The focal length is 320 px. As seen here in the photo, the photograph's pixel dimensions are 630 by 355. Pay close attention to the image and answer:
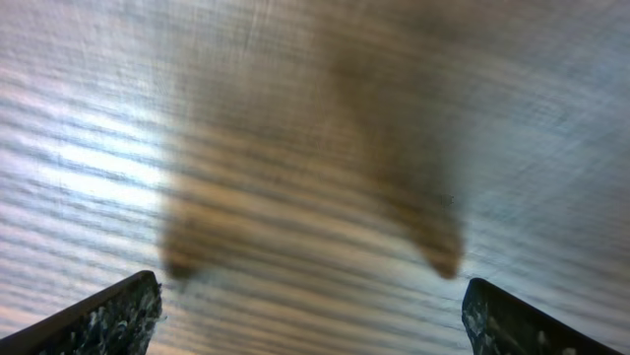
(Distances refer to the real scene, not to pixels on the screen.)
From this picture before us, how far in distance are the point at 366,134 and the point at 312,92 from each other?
17 millimetres

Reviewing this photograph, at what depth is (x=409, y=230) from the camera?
0.300ft

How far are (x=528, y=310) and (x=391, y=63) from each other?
0.064 metres

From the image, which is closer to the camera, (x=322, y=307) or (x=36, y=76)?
(x=36, y=76)

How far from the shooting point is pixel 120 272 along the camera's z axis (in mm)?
100

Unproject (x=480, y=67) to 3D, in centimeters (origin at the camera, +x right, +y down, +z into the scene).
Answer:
(3.7, -2.5, 7.1)

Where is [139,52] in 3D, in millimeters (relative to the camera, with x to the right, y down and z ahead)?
(-39, -28, 70)

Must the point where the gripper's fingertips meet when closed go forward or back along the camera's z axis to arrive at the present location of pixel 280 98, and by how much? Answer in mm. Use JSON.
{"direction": "back", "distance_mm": 21}

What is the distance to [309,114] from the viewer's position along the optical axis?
0.250ft

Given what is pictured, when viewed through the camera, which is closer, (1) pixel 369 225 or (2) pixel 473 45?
(2) pixel 473 45

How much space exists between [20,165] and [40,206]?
1.3cm

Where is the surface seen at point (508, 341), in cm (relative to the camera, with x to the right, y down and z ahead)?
(4.6, 3.9, 7.5)

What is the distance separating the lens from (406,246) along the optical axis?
9.4 centimetres

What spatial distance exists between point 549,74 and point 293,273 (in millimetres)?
85

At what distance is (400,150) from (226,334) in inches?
3.51

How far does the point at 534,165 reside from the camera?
82 millimetres

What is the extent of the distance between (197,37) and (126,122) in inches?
1.10

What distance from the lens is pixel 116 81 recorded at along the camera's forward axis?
73 mm

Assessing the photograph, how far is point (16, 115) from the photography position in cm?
7.7

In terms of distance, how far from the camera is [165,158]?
0.268 ft

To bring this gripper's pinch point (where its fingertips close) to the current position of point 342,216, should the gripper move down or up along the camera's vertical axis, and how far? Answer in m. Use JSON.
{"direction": "up", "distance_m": 0.023}

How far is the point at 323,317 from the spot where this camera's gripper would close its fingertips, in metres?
0.020

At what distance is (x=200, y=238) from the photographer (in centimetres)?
9.3

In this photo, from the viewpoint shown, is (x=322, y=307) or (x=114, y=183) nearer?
(x=114, y=183)

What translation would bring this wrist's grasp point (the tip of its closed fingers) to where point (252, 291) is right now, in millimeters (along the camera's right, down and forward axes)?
(-20, 3, 9)
